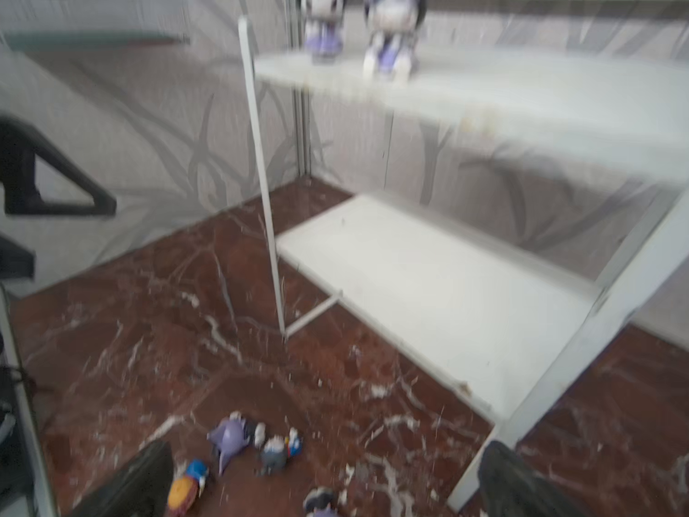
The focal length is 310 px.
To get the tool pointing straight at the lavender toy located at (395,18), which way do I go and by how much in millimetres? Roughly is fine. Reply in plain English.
45 mm right and 131 mm up, then it's aligned.
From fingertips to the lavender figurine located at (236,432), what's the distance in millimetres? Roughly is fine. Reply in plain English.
Something like 288 mm.
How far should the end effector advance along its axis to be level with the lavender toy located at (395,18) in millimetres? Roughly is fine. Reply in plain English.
Roughly 156 mm.
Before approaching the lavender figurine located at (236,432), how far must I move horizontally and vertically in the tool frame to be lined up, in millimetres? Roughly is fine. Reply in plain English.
Aligning the claw with the lavender figurine located at (236,432) in the tool frame takes 91 mm left and 211 mm down.
